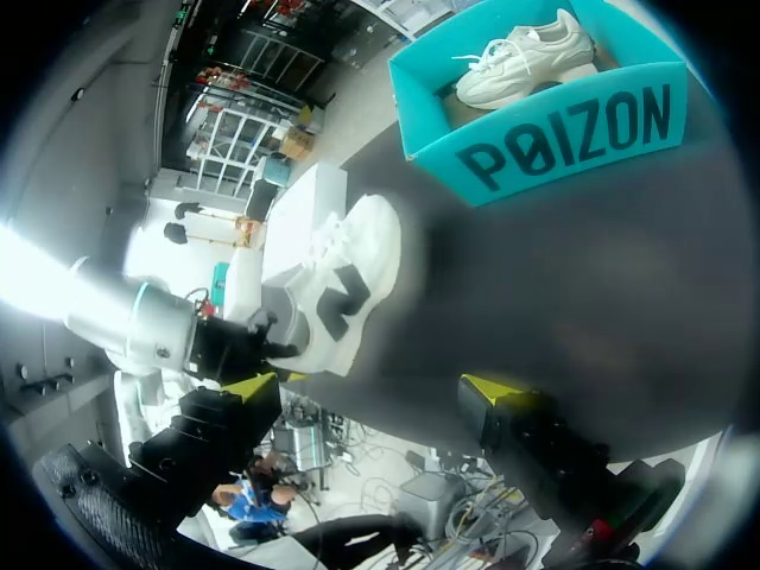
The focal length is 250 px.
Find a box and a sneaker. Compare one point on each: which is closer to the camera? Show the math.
Box: at (297, 145), depth ≈ 282.8 cm
Sneaker: at (349, 272), depth ≈ 33.3 cm
Comparison: 33.3 < 282.8
Closer: sneaker
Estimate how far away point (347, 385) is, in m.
0.551
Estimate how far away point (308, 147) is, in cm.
292.7
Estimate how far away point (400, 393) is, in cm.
43.0
